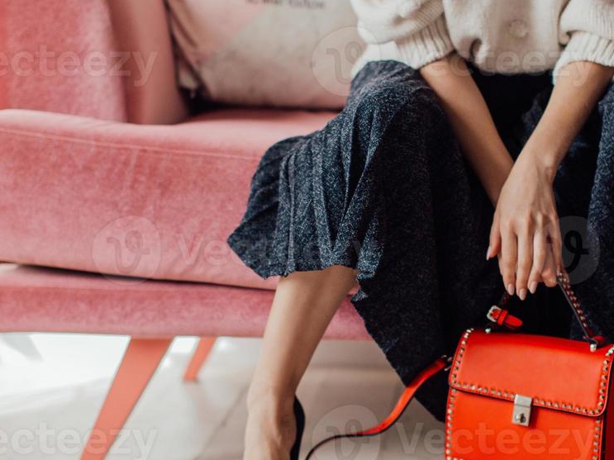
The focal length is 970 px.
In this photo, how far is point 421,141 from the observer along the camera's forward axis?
109 cm

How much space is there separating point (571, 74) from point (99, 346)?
1.17 metres

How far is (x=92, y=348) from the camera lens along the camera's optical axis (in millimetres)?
1976

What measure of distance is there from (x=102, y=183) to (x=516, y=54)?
1.81 ft

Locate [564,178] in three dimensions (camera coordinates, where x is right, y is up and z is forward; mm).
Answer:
(310, 62, 1156)

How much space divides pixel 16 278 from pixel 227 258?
29cm

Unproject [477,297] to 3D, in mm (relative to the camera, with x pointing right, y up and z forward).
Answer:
(204, -81, 1155)

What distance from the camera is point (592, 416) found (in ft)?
3.30

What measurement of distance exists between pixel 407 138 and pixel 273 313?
255mm

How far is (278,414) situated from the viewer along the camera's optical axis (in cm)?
113

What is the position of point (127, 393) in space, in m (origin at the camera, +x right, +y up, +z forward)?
(-0.24, -0.22, 1.30)

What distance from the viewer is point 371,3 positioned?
1.26 m

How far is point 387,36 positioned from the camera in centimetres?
124

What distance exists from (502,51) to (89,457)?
761 millimetres

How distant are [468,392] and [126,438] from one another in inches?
24.1

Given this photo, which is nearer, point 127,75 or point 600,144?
point 600,144

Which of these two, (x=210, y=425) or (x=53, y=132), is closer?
(x=53, y=132)

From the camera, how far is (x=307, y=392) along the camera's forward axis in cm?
172

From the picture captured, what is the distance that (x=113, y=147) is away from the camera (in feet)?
4.11

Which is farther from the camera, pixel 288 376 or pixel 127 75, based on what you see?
pixel 127 75

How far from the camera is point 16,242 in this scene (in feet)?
4.24
